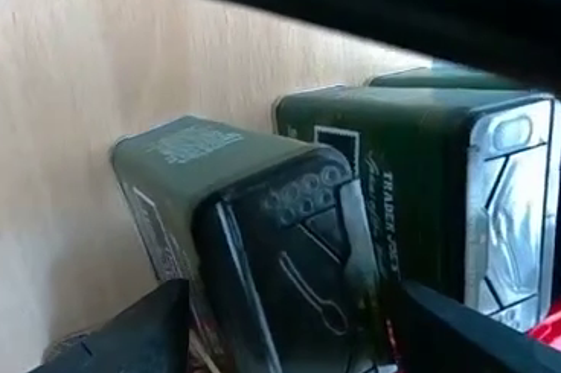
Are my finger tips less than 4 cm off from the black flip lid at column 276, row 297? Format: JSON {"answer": true}
